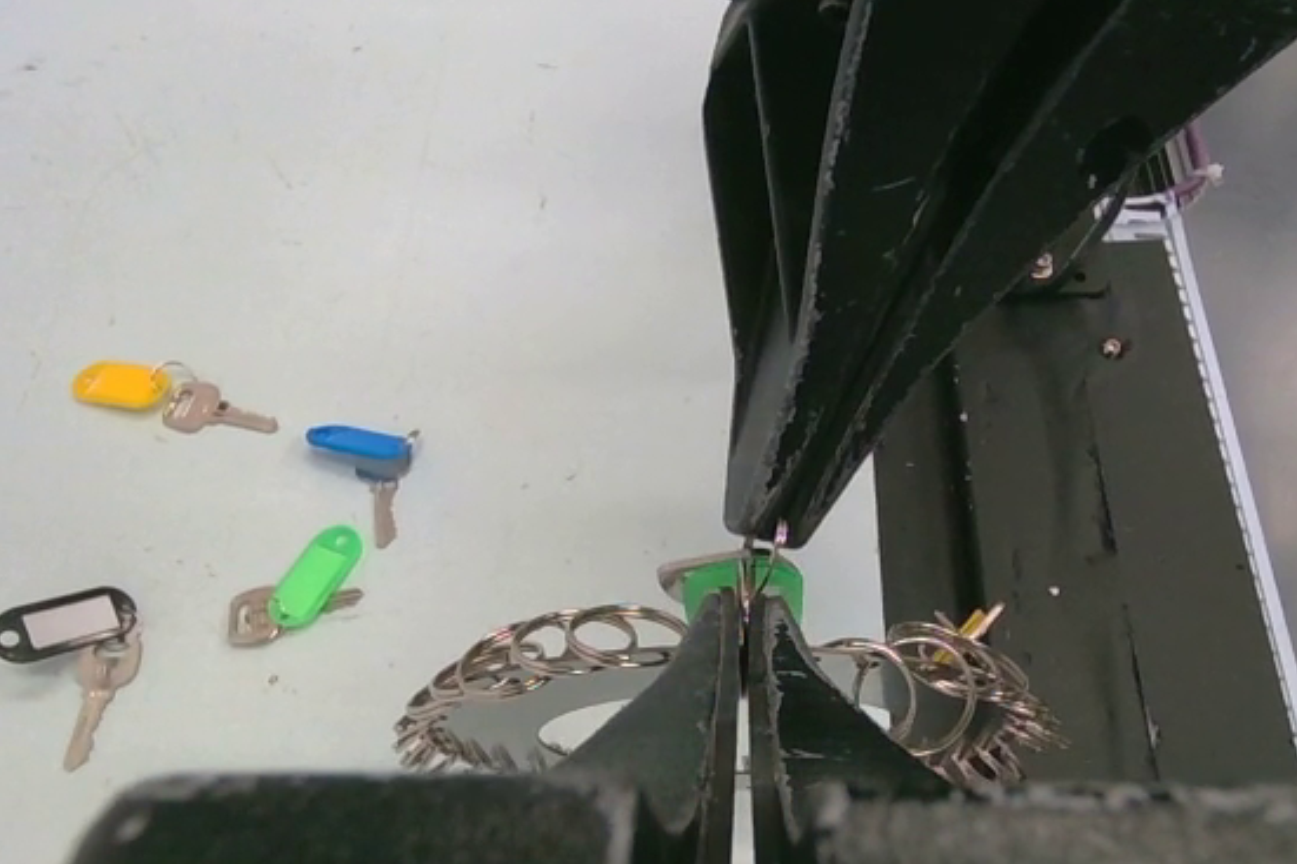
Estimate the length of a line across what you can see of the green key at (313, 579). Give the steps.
Physical size ≈ 4.8 cm
Edge pixels: (278, 624), (352, 530)
Size in the image = sqrt((352 - 278)^2 + (624 - 530)^2) = 120 px
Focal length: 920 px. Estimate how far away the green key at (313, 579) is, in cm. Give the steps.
Depth = focal length * physical size / size in the image = 920 * 4.8 / 120 = 36.8 cm
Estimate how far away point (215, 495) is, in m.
0.40
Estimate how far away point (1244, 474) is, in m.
0.42
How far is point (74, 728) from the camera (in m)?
0.35
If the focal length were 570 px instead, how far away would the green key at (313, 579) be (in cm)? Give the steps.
Depth = focal length * physical size / size in the image = 570 * 4.8 / 120 = 22.8 cm
